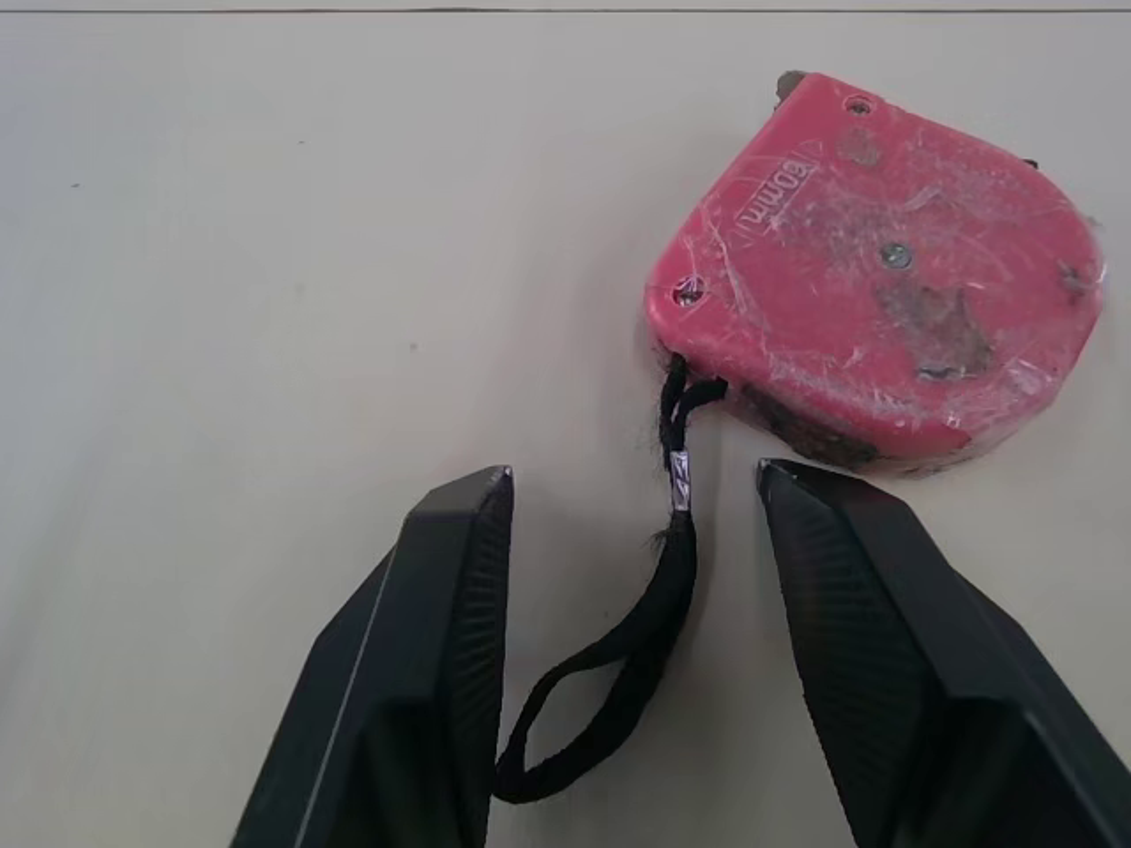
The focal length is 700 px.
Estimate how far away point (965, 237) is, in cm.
10.2
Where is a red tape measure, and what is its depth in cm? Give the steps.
Pixel: (875, 265)
Edges: (712, 187), (1056, 393)
Span in pixels = √((1056 - 712)² + (393 - 187)²) = 401 px
True span ≈ 5.6 cm
Distance from the camera = focal length · true span / span in pixels = 700 · 5.6 / 401 = 9.8 cm
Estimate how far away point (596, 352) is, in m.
0.115
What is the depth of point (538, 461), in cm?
10.7
